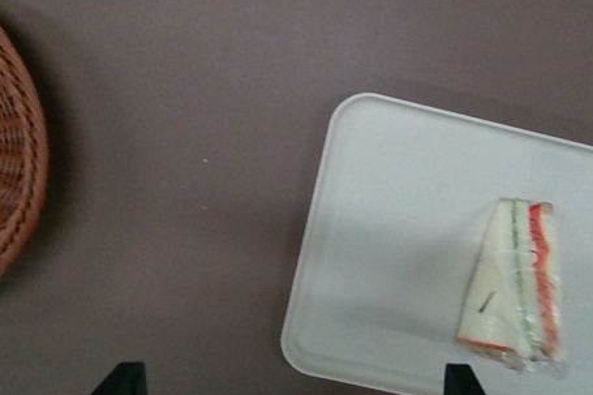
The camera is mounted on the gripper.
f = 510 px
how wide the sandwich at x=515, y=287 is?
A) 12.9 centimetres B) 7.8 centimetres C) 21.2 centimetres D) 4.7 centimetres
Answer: B
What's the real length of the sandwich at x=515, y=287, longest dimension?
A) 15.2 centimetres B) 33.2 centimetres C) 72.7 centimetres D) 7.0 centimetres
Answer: A
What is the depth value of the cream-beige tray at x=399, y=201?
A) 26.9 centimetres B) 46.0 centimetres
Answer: B
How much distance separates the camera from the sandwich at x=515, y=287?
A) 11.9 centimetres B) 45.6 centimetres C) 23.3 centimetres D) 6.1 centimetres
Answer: B
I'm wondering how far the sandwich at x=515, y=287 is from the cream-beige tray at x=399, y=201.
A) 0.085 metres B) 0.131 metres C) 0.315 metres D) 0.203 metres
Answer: B
